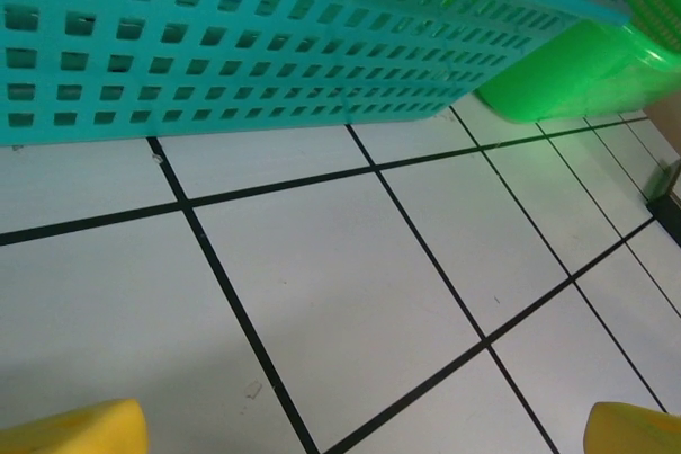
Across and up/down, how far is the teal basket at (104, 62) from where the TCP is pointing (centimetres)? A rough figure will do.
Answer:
7 centimetres left; 7 centimetres up.
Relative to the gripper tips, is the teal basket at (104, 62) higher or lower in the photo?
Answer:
Higher.
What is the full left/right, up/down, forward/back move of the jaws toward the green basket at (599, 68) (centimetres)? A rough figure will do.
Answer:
14 centimetres right; 6 centimetres up; 22 centimetres forward.
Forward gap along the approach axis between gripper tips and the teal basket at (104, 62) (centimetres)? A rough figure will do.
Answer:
5 centimetres.
